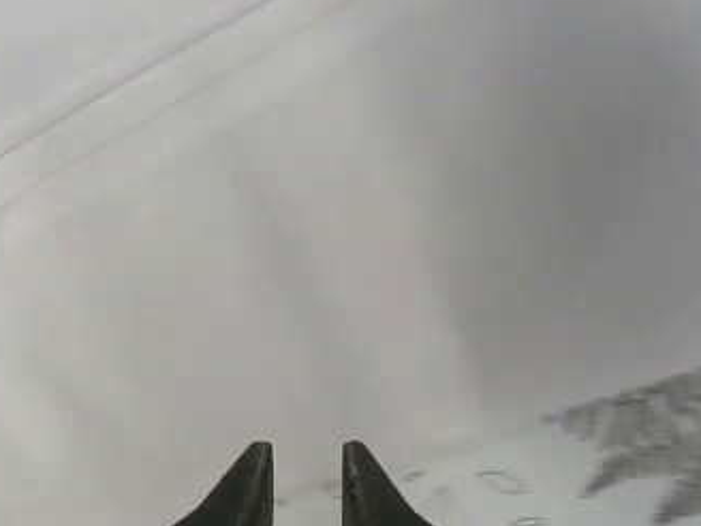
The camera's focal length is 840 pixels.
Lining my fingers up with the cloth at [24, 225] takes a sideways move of 8.4 centimetres left.
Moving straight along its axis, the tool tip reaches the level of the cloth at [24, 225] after 10.4 centimetres.
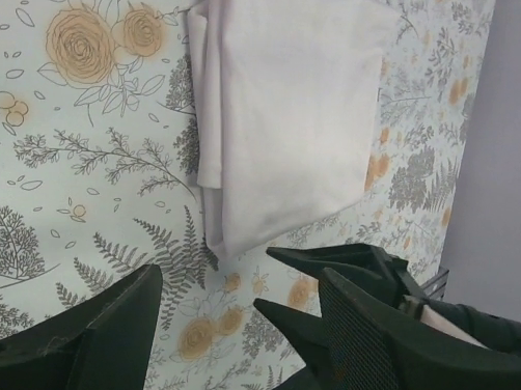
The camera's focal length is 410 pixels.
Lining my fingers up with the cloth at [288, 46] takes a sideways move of 3.7 centimetres right.
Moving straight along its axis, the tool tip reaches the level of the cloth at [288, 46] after 22.6 centimetres.
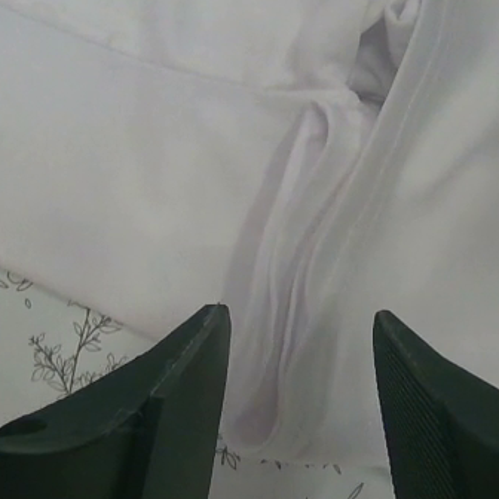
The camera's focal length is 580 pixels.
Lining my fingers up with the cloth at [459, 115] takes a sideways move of 5.1 centimetres right.
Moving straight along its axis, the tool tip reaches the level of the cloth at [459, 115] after 7.0 centimetres.
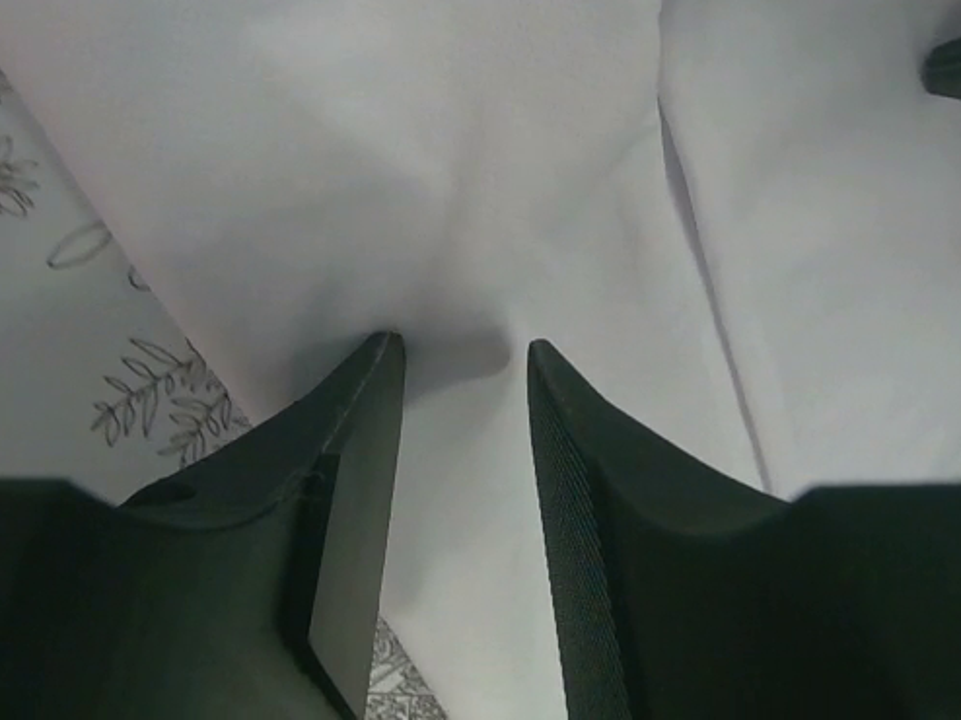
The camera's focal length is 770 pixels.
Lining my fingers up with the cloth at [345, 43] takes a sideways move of 1.9 centimetres left.
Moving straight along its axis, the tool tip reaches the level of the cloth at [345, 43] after 3.0 centimetres.
